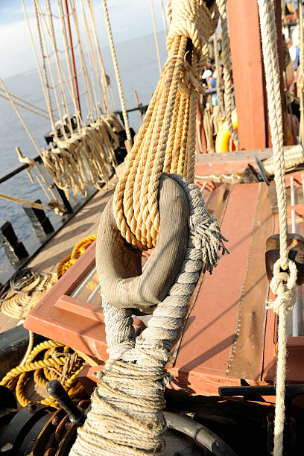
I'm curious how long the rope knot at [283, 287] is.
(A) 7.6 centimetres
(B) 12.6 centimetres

(B) 12.6 centimetres

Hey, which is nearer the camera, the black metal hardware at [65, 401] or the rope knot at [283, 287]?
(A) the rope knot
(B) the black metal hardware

(A) the rope knot

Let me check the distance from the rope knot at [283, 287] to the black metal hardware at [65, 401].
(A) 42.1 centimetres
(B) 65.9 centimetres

(B) 65.9 centimetres

